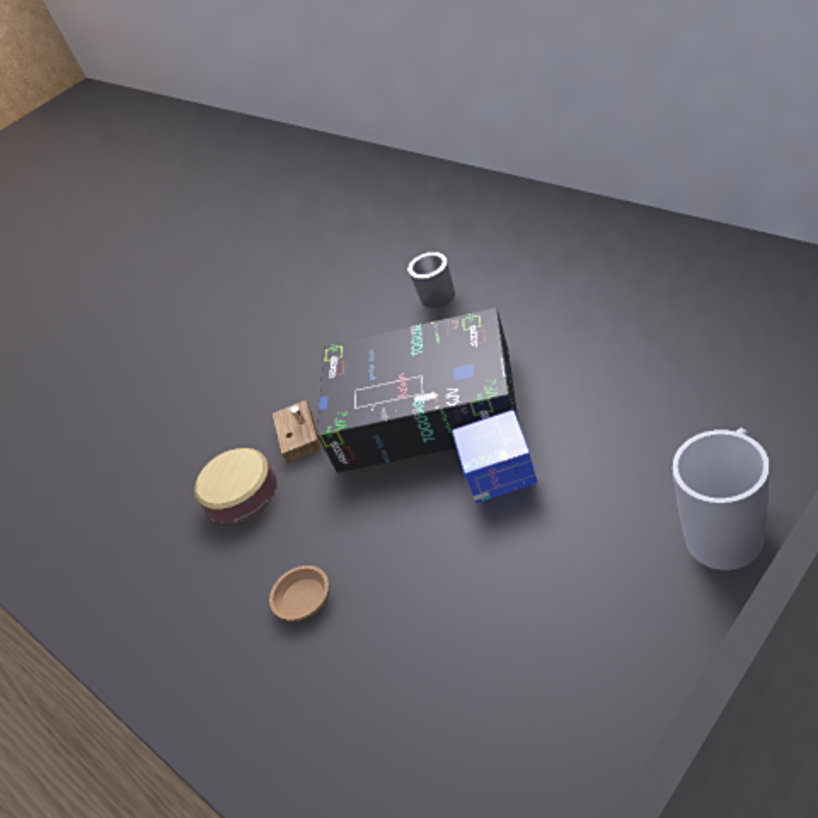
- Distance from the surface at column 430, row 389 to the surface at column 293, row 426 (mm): 186
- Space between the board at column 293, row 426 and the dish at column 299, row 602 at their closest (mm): 162
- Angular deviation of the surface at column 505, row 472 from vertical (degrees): 0
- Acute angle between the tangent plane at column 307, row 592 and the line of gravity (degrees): 90
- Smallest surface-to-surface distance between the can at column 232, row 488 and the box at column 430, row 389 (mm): 69
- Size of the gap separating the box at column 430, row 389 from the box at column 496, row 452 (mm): 9
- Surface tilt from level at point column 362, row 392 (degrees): 0
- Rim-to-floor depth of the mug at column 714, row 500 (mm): 102
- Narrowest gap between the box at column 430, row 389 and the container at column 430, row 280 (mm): 106
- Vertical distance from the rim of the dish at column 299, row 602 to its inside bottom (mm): 11
